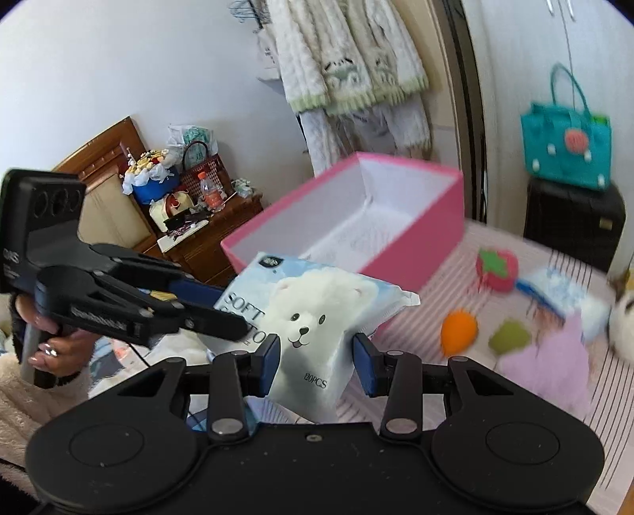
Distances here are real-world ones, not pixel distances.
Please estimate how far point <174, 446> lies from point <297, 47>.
96.4 centimeters.
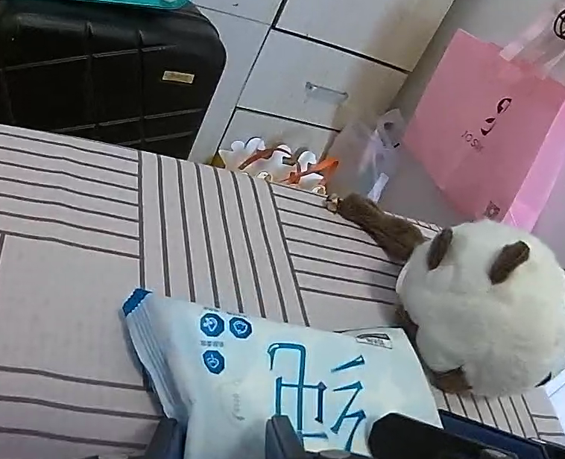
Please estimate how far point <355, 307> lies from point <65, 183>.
13.4 centimeters.
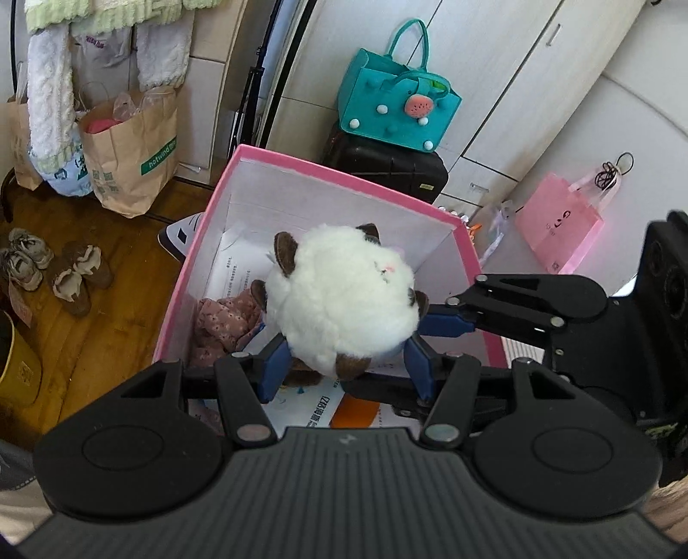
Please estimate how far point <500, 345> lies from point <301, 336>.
13.8 centimeters.
